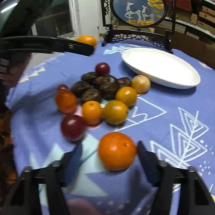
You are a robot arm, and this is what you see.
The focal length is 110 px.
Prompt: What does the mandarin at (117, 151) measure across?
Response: 4.3 centimetres

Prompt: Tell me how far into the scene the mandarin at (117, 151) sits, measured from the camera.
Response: 10.2 centimetres

